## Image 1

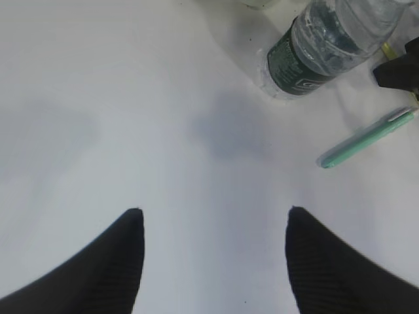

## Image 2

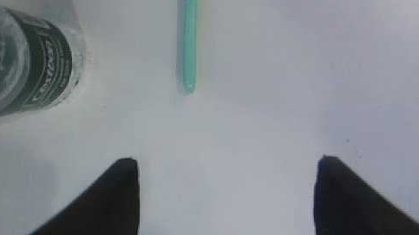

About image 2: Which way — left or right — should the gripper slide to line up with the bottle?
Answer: Left
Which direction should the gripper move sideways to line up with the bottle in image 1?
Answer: Right
